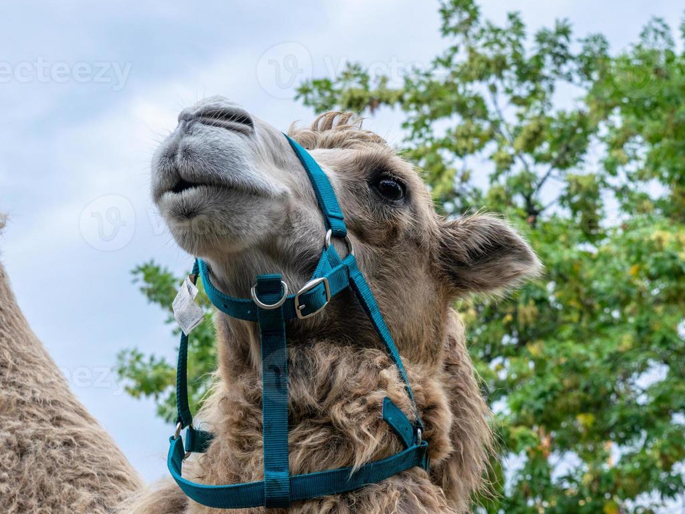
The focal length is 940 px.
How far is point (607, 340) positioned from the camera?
1011 cm

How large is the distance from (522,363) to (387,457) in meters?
7.77

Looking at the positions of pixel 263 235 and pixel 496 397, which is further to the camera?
pixel 496 397

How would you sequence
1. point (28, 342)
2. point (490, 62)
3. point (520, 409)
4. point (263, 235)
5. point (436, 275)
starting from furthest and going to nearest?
point (490, 62), point (520, 409), point (28, 342), point (436, 275), point (263, 235)

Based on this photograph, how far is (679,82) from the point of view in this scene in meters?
11.6

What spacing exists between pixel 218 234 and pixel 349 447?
0.65 m

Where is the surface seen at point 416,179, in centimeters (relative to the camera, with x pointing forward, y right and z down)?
(308, 24, -26)

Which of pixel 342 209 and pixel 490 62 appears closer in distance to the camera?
pixel 342 209

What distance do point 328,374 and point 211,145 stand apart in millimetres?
688

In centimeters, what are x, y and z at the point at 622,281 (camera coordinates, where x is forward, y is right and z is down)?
(1004, 299, 26)

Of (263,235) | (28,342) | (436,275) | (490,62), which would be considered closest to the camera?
(263,235)

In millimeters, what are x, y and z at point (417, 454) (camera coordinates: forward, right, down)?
(2612, 208, 547)

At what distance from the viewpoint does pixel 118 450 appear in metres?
3.52

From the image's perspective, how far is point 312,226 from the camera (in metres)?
2.63

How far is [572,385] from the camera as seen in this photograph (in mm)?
10296

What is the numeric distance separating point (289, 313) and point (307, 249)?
20cm

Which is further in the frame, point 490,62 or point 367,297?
point 490,62

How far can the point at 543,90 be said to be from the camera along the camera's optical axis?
1330 cm

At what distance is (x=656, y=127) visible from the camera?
38.5 ft

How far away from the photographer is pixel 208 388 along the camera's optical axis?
3.10 meters

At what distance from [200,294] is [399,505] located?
3913mm

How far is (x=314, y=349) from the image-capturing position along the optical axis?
257cm

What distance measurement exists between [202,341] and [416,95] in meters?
4.77
